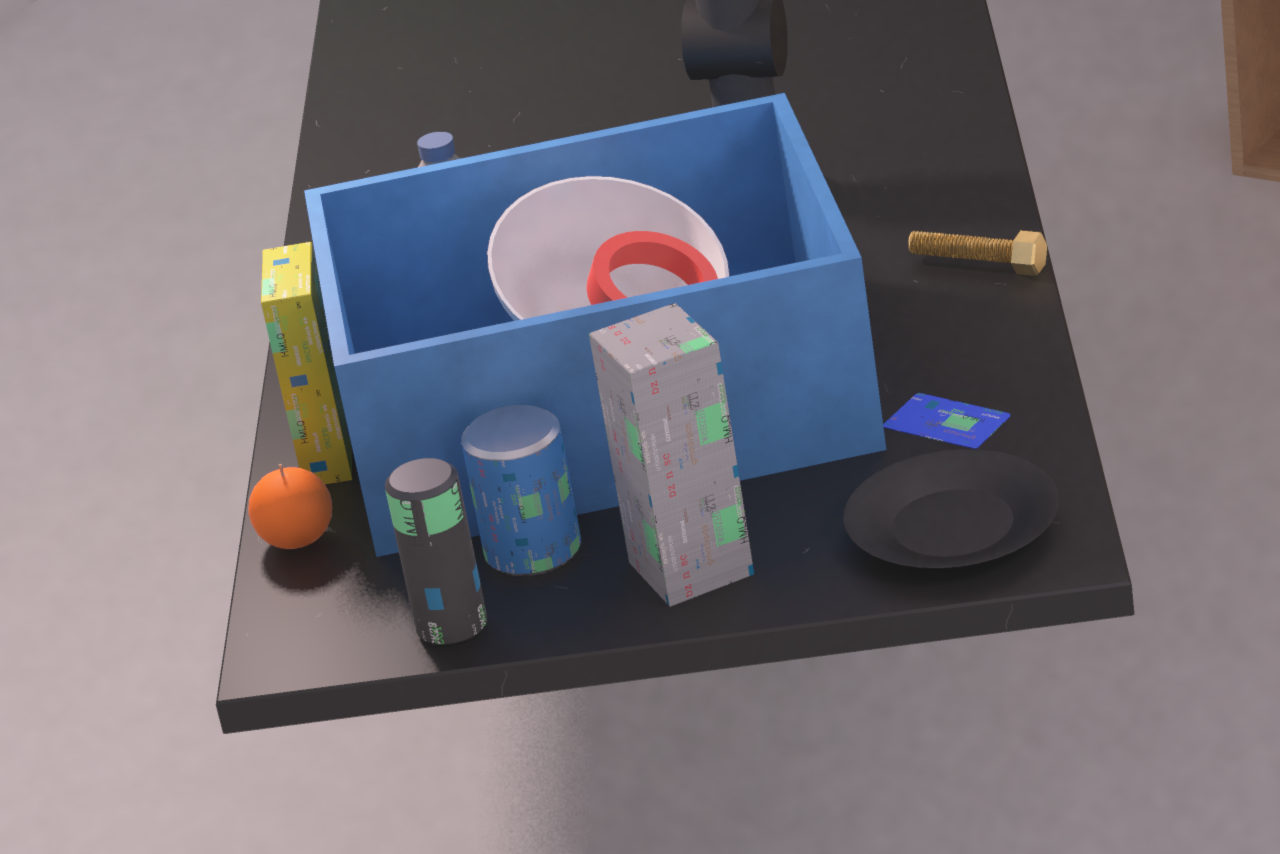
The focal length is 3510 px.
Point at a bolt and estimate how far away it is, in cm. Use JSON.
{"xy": [988, 249], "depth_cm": 291.2}
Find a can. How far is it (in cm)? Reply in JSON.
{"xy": [436, 551], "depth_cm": 251.7}
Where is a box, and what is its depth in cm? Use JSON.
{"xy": [305, 361], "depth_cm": 272.6}
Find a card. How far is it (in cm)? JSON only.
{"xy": [946, 420], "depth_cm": 272.8}
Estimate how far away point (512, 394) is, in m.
2.630
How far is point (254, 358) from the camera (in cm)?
440.7
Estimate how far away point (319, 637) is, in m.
2.598
